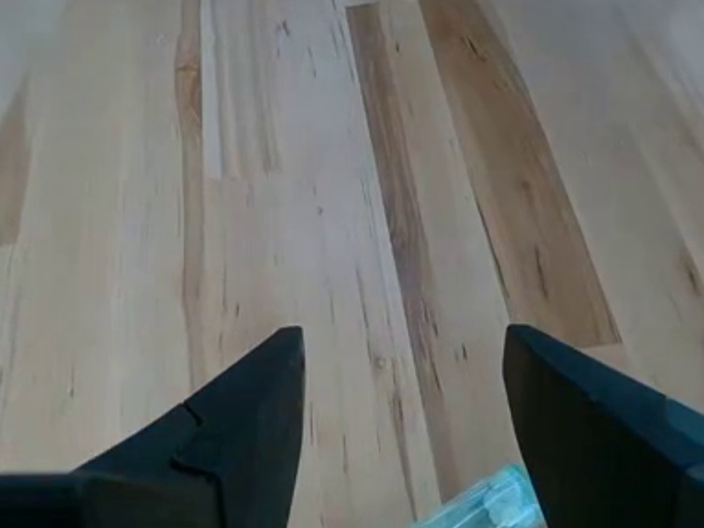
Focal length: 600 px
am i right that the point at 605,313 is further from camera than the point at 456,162 nope
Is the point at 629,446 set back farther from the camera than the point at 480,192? nope
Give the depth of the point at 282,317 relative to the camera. 26.5 centimeters
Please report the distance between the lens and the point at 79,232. 29.3 centimeters
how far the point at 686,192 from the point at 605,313 7.9 centimeters
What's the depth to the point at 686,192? 27.9 centimeters
